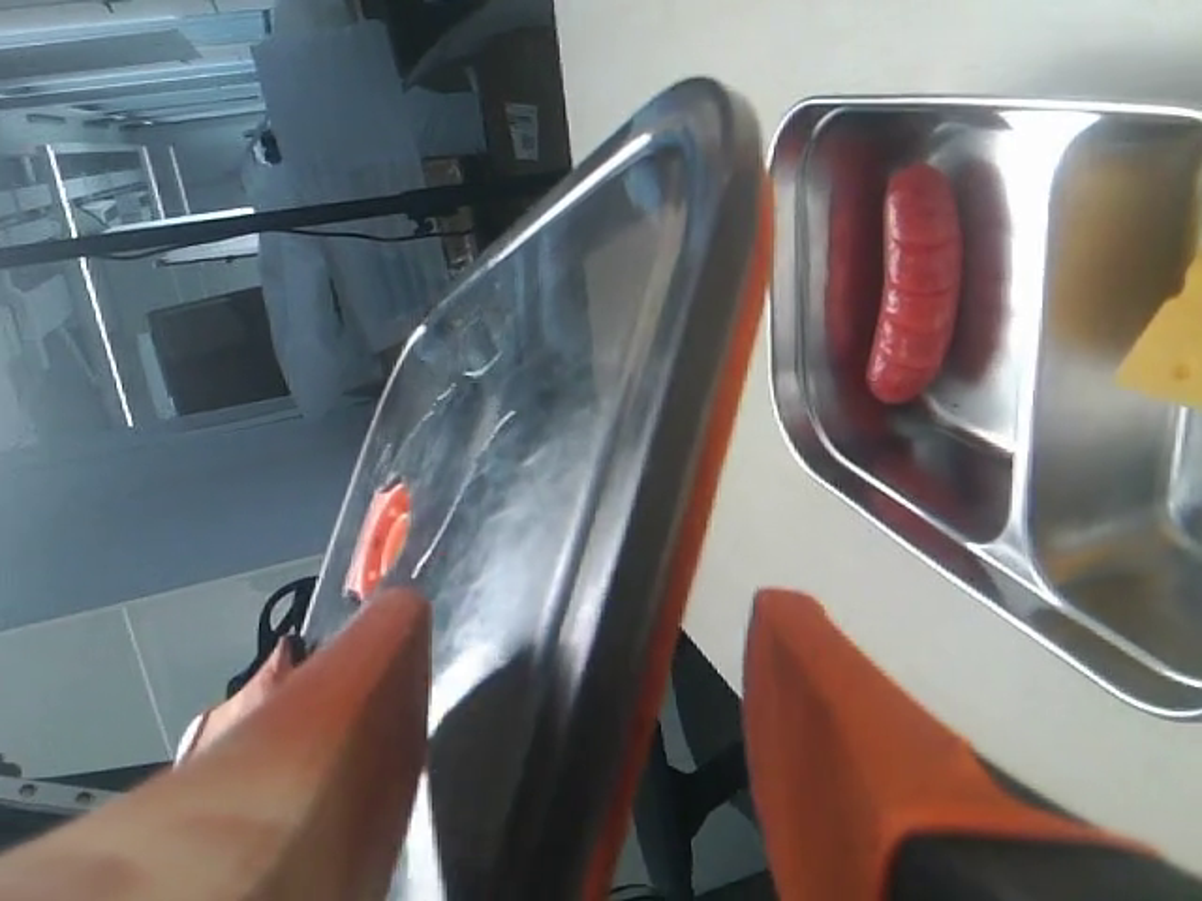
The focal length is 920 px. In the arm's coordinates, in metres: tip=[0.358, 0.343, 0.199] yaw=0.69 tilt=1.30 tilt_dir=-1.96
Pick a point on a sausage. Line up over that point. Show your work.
Sausage: pixel (915, 320)
Where the gripper would land: right of the picture
Gap right in the picture ≈ -0.169 m
Gap up in the picture ≈ -0.133 m
Picture right, in the arm's axes = (cos(yaw), sin(yaw)) = (cos(0.69), sin(0.69)) = (0.771, 0.637)
Picture up, in the arm's axes = (-sin(yaw), cos(yaw)) = (-0.637, 0.771)
Move = gap right * picture right + gap up * picture up = -0.169 * (0.771, 0.637) + (-0.133) * (-0.637, 0.771) = (-0.046, -0.210) m
Goal = tip + move = (0.358, 0.343) + (-0.046, -0.210) = (0.312, 0.133) m
Length of the move = sqrt((-0.046)^2 + (-0.210)^2) = 0.215 m
Lined up before the move (within 0.02 m)? 0.215 >= 0.02, so no
